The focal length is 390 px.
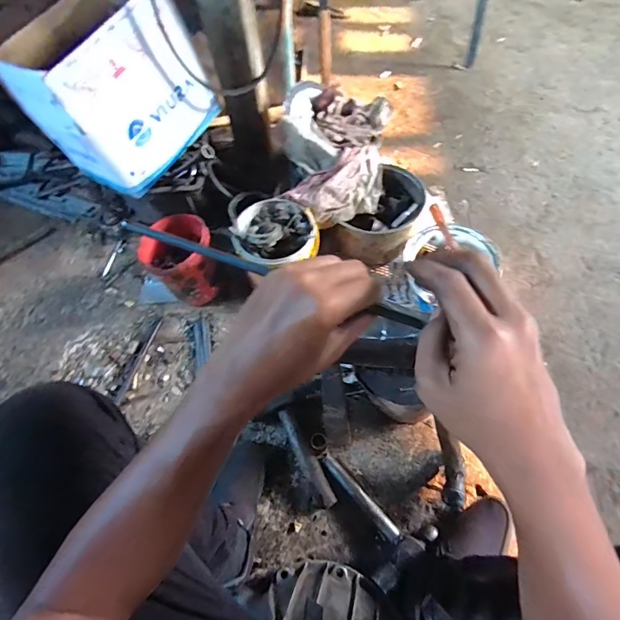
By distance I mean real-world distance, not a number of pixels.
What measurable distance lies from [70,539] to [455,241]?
909mm

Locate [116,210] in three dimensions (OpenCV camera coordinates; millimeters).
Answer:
(-529, -270, 1078)

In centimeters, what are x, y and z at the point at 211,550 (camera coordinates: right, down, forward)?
(-14.4, 35.1, 55.5)

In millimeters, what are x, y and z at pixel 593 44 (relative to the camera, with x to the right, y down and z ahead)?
(1143, -1067, 1574)

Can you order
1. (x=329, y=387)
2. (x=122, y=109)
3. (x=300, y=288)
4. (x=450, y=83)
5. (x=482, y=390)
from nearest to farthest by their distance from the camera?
(x=482, y=390)
(x=300, y=288)
(x=329, y=387)
(x=122, y=109)
(x=450, y=83)

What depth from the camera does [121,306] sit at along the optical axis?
0.998 m

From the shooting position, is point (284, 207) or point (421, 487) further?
point (284, 207)

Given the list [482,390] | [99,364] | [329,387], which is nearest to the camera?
[482,390]

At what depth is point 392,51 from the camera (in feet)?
5.020

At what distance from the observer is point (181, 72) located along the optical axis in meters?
0.886

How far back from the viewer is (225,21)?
2.784 feet

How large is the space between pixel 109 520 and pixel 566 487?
305mm

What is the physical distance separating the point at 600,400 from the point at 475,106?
41.92 inches

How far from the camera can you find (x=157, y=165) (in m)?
0.923

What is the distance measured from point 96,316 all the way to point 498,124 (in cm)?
137.7

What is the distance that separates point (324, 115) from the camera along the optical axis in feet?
3.374

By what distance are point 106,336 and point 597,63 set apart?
1.963 meters

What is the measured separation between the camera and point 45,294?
102.7 centimetres

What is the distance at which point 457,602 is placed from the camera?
0.533 m

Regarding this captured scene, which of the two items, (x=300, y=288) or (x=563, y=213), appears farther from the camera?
(x=563, y=213)

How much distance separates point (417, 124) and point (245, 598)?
1.386 m

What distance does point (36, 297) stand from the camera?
1.016 m

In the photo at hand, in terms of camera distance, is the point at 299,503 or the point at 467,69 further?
the point at 467,69
